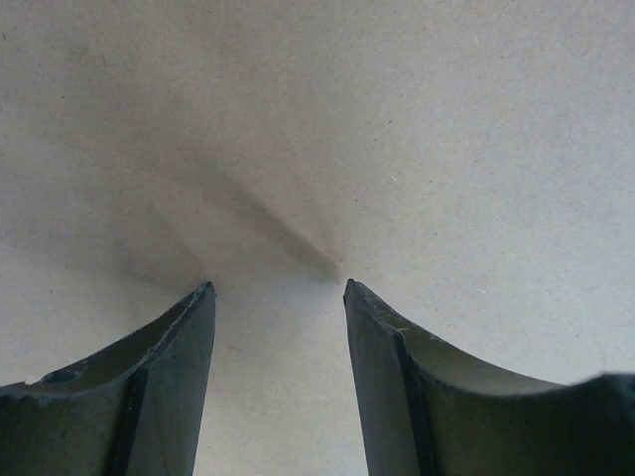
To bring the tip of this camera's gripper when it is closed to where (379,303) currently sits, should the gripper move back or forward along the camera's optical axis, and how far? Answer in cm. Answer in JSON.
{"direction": "back", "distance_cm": 2.5}

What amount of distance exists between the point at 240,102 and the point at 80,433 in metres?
0.101

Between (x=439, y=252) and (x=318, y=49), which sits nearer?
(x=318, y=49)

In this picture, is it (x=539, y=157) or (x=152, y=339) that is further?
(x=539, y=157)

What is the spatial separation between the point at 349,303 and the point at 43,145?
10.5 cm

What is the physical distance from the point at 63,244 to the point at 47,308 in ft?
0.086

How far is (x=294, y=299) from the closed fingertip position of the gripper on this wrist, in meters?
0.014

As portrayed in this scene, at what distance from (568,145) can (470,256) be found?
5.2 centimetres

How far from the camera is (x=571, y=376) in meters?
0.212

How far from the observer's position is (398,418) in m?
0.082

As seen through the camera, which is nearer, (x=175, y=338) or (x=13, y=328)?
(x=175, y=338)

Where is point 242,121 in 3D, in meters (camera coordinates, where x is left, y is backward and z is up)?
(0.023, -0.130, 0.035)

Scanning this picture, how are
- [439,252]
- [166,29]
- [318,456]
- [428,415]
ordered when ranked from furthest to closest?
[318,456], [439,252], [166,29], [428,415]

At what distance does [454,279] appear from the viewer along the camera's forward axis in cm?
17.3

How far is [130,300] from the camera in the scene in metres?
0.147

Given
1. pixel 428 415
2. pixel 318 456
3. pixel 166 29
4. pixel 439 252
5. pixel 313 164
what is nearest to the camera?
pixel 428 415

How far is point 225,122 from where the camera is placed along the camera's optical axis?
5.07 inches

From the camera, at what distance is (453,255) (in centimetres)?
16.8

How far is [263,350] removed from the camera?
0.552 feet

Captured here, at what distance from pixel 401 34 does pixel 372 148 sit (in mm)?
35

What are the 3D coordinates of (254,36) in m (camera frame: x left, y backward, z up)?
(0.018, -0.121, 0.057)

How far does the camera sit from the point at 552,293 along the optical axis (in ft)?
0.615

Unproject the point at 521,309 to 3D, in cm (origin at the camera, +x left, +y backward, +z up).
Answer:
(-8.6, -18.8, -3.1)

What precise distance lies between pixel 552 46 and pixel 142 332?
0.494 feet

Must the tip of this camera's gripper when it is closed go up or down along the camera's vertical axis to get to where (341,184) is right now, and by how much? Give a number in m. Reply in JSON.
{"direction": "up", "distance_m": 0.037}

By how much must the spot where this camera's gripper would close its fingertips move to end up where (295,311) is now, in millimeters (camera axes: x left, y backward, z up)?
(-4, -15, -9)

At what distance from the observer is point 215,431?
0.595 ft
